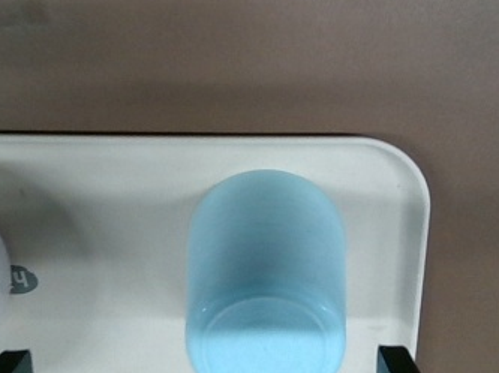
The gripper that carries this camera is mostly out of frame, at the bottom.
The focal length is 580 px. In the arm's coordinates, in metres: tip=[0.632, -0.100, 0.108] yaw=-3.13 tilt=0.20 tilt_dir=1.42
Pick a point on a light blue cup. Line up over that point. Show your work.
Light blue cup: at (267, 238)
Where the gripper would land: (215, 304)
Error right in the image ~ 0.017 m
Error up in the image ~ 0.010 m
Image right, in the arm's axes = (cos(yaw), sin(yaw)) = (cos(-3.13), sin(-3.13)) = (-1.000, -0.012)
Image up, in the arm's axes = (-sin(yaw), cos(yaw)) = (0.012, -1.000)
Move = error right * image right + error up * image up = 0.017 * (-1.000, -0.012) + 0.010 * (0.012, -1.000) = (-0.017, -0.010) m
Target = tip + move = (0.632, -0.100) + (-0.017, -0.010) = (0.615, -0.110) m
Distance to move = sqrt((-0.017)**2 + (-0.010)**2) = 0.01972 m
Lined up to begin with (within 0.02 m)? 0.01972 < 0.02, so yes
